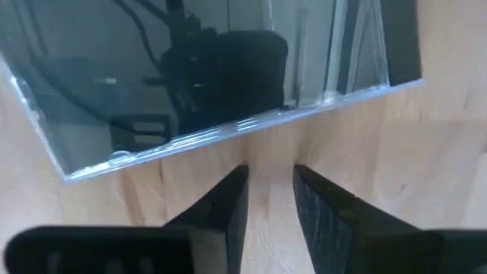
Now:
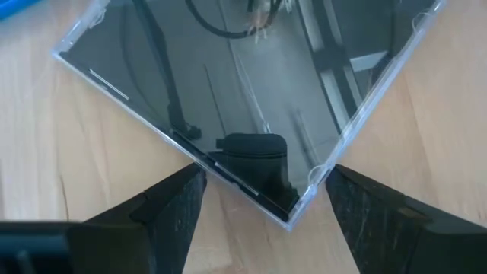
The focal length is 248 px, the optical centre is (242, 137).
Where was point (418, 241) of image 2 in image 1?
on the gripper
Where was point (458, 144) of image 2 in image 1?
[438, 25]
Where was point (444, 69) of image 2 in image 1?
out of view
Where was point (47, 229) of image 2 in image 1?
on the gripper
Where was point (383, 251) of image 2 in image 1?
on the gripper
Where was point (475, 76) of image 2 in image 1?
out of view
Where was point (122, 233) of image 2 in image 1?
on the gripper
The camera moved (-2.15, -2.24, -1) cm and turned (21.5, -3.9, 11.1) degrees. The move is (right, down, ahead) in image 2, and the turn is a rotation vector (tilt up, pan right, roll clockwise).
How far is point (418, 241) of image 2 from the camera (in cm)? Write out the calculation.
In image 1: it moves with the camera, so can't triangulate
Depth ≈ 5.7 cm
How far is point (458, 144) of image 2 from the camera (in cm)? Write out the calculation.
In image 1: (438, 25)
Lens distortion: small
Without the rotation = (438, 25) rotated by (-21.5, 3.9, -11.1) degrees = (426, 88)
Parallax in y = 88 - 144 = -56 px
Pixels from centre = 88 - 137 = -49 px
Depth = (focal length * move down - pixels from centre * move ahead) / parallax = (248 * (-2.24) - (-49) * (-1)) / (-56) = (-555.52 - 49) / (-56) = -604.52 / (-56) = 10.8 cm
